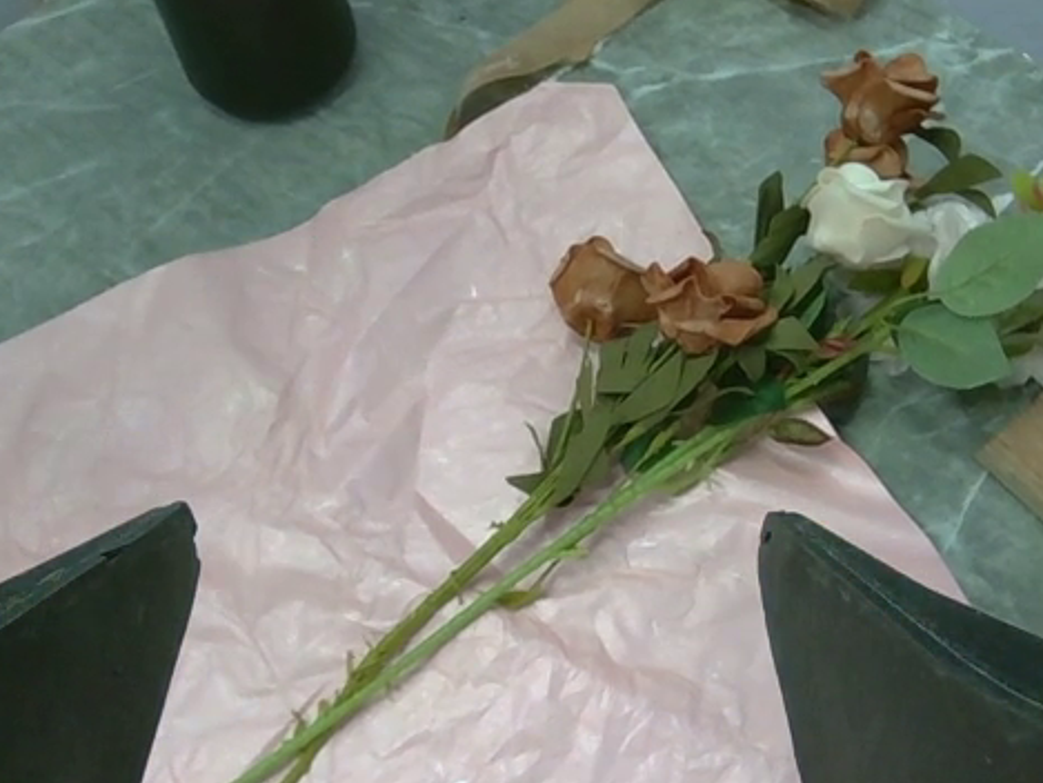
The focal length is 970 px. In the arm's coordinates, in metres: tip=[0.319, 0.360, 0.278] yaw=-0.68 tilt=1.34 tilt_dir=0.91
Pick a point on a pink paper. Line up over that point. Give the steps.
Pink paper: pixel (299, 385)
Where the gripper would land: (559, 752)
Error right in the picture: about -0.118 m
Error up in the picture: about 0.165 m
Picture right, in the arm's axes = (cos(yaw), sin(yaw)) = (cos(-0.68), sin(-0.68)) = (0.778, -0.629)
Picture up, in the arm's axes = (-sin(yaw), cos(yaw)) = (0.629, 0.778)
Move = error right * picture right + error up * picture up = -0.118 * (0.778, -0.629) + 0.165 * (0.629, 0.778) = (0.012, 0.203) m
New position = tip + move = (0.319, 0.360) + (0.012, 0.203) = (0.331, 0.563) m
Distance to move = sqrt(0.012^2 + 0.203^2) = 0.203 m
Lined up before moving (within 0.02 m)? 0.203 >= 0.02, so no
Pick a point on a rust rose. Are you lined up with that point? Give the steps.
Rust rose: pixel (599, 292)
Where the gripper would land: (559, 752)
Error right in the picture: about 0.024 m
Error up in the picture: about 0.190 m
Picture right, in the arm's axes = (cos(yaw), sin(yaw)) = (cos(-0.68), sin(-0.68)) = (0.778, -0.629)
Picture up, in the arm's axes = (-sin(yaw), cos(yaw)) = (0.629, 0.778)
Move = error right * picture right + error up * picture up = 0.024 * (0.778, -0.629) + 0.190 * (0.629, 0.778) = (0.138, 0.133) m
New position = tip + move = (0.319, 0.360) + (0.138, 0.133) = (0.457, 0.493) m
Distance to move = sqrt(0.138^2 + 0.133^2) = 0.192 m
Lined up (within 0.02 m)? 0.192 >= 0.02, so no
